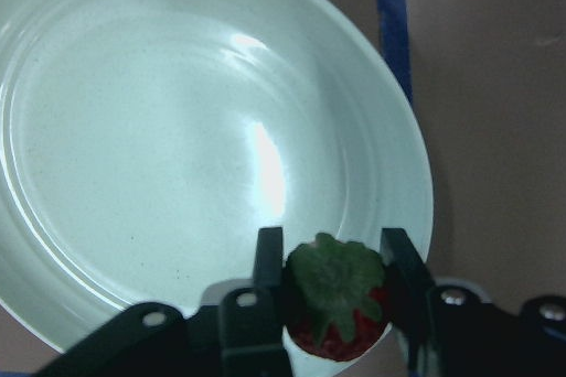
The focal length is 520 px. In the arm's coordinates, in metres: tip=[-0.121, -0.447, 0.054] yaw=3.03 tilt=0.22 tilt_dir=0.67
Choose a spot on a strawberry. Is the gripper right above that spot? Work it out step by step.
Strawberry: at (335, 309)
Where the gripper would land: (335, 260)
Offset right in the image ≈ 0.004 m
Offset up in the image ≈ 0.003 m
Image right, in the arm's axes = (cos(yaw), sin(yaw)) = (cos(3.03), sin(3.03)) = (-0.994, 0.111)
Image up, in the arm's axes = (-sin(yaw), cos(yaw)) = (-0.111, -0.994)
Move = offset right × image right + offset up × image up = 0.004 × (-0.994, 0.111) + 0.003 × (-0.111, -0.994) = (-0.004, -0.003) m
New position = tip + move = (-0.121, -0.447) + (-0.004, -0.003) = (-0.125, -0.450) m
Distance to move = √((-0.004)² + (-0.003)²) = 0.005 m
Lined up (within 0.02 m)? 0.005 < 0.02, so yes
